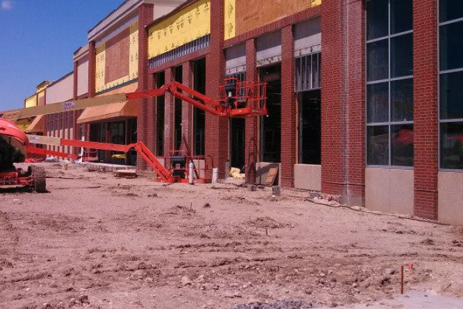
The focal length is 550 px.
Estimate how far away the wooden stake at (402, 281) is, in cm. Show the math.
Edges: (402, 264), (402, 294)
Actual span: about 38.1 cm
Span in pixels = 294 - 264 = 30 px
Depth = focal length * actual span / span in pixels = 550 * 38.1 / 30 = 698.5 cm
